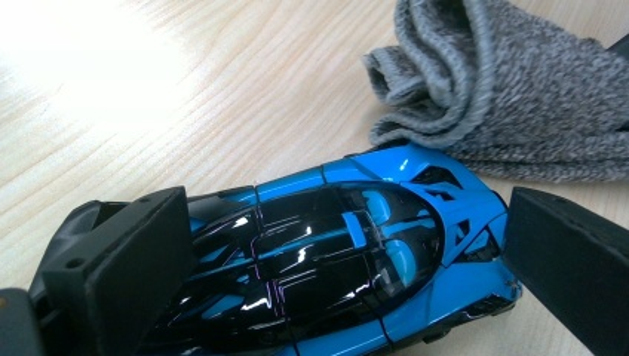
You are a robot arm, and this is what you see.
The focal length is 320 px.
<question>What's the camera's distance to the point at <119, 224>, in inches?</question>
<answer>2.6</answer>
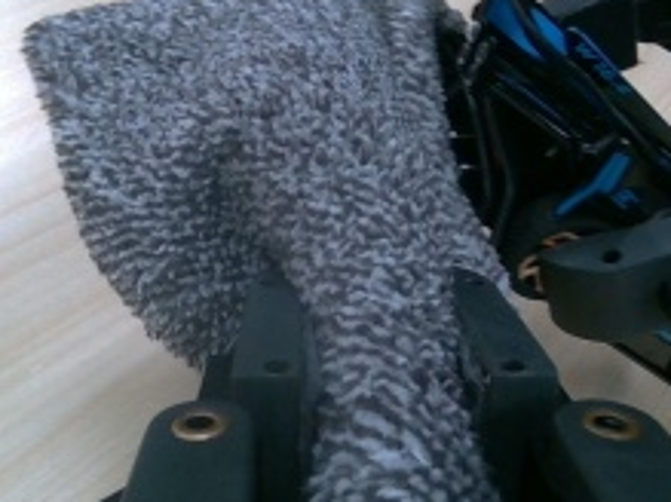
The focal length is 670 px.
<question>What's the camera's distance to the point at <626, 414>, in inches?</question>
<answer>2.9</answer>
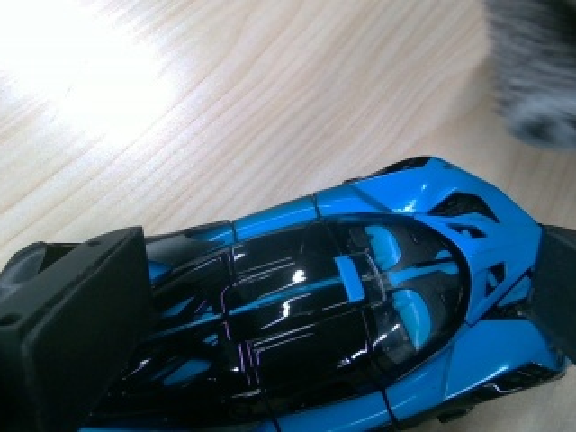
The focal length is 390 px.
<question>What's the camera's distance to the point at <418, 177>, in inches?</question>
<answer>4.5</answer>
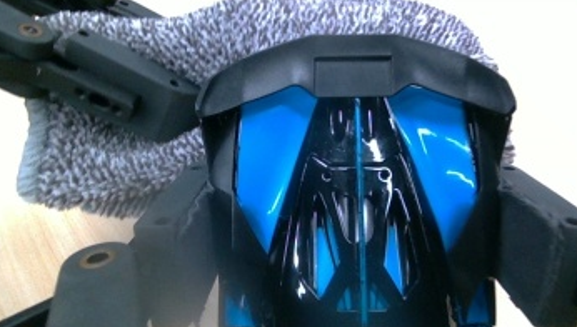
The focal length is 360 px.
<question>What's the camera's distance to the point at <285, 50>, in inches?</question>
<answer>3.1</answer>
